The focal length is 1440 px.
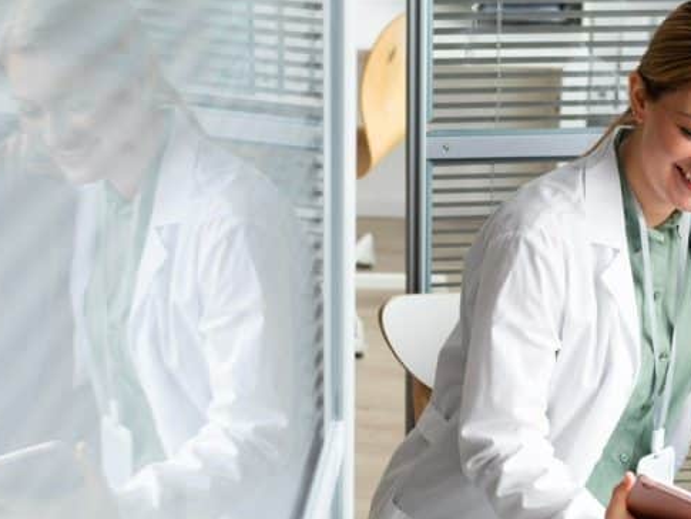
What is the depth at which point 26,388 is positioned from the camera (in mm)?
469

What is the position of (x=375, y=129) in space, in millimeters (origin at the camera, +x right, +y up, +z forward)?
(88, 379, 4184)

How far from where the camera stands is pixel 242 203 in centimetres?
92

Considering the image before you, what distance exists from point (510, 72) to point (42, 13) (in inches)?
85.6

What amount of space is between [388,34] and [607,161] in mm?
2190

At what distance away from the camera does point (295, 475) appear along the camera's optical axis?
122 centimetres

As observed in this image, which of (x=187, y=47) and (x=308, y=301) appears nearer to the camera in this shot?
(x=187, y=47)

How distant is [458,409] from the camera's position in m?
2.01

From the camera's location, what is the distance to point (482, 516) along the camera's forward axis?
1941mm

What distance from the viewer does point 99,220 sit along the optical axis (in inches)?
21.9

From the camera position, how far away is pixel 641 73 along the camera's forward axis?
1.90 metres

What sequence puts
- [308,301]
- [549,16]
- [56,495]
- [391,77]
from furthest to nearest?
1. [391,77]
2. [549,16]
3. [308,301]
4. [56,495]

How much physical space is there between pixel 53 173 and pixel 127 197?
119mm

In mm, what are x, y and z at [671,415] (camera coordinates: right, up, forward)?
(468, -224, 2034)

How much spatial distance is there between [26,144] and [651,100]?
5.01ft

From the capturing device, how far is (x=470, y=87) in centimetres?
258

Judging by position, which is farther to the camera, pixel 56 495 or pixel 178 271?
pixel 178 271

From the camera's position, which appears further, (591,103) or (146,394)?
(591,103)

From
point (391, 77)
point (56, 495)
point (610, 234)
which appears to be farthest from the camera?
point (391, 77)

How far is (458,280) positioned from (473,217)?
0.14m

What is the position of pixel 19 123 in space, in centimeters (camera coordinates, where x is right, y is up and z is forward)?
(-10, 4, 44)

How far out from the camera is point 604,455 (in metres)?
1.99

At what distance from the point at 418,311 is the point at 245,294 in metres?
1.44
